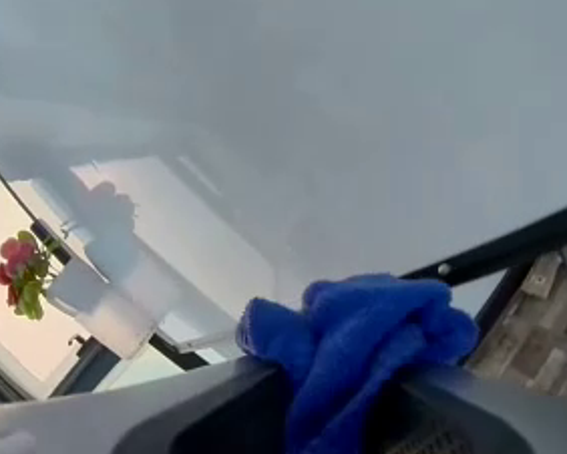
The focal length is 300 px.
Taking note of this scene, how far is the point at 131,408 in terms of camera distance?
0.065m

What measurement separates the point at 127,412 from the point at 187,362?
20.86 inches

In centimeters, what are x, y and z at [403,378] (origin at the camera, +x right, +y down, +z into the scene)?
(3.4, 4.6, 8.1)

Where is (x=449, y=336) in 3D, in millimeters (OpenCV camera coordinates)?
(51, 36, 85)

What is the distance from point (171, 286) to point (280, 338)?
0.869 ft

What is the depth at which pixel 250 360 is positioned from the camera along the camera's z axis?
95 millimetres

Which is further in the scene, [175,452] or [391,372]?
[391,372]

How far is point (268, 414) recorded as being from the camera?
0.087m

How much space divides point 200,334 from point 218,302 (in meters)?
0.126

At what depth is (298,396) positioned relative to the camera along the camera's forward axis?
0.091m

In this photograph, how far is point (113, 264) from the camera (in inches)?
14.58

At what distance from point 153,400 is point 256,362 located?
1.33 inches

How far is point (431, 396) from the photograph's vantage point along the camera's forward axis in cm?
6.9

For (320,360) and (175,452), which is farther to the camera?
(320,360)

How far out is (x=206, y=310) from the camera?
33.1 centimetres

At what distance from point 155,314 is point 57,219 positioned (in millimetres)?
191

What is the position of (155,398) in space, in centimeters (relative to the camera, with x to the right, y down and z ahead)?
(-3.3, 4.3, 7.1)

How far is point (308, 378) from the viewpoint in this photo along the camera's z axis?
0.090m

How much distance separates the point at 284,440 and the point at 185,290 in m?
0.244

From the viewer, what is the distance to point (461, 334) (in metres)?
0.085
